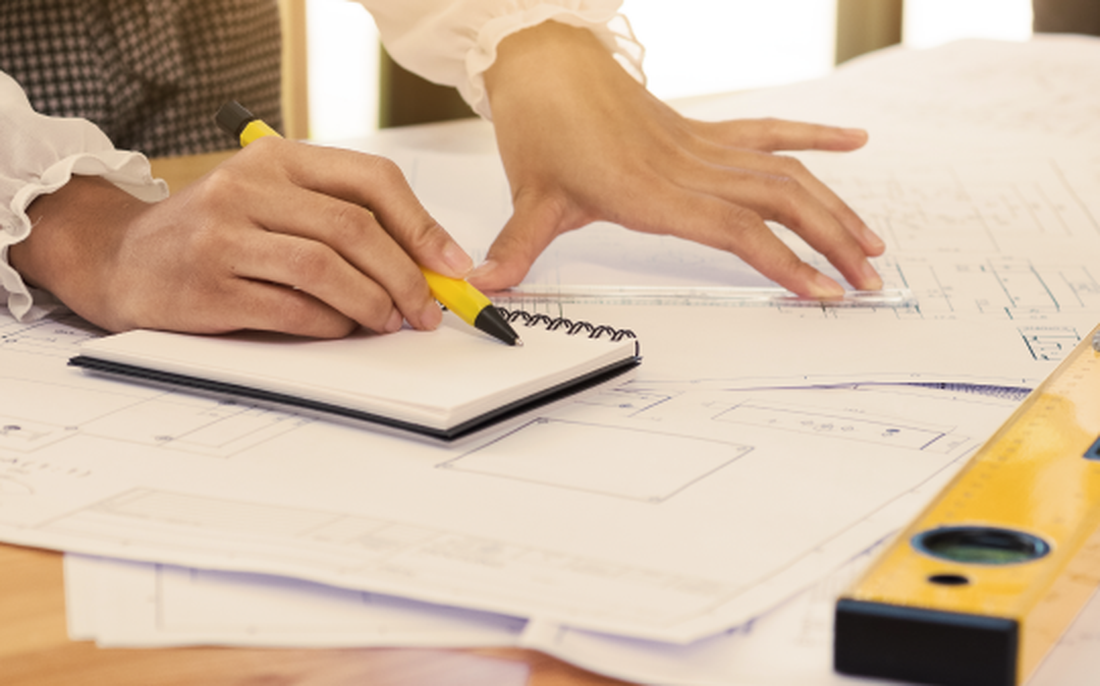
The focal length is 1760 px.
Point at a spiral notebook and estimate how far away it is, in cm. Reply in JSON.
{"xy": [383, 371], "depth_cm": 56.1}
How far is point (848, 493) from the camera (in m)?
0.49
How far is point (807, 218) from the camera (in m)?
0.73
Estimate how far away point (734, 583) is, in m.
0.45
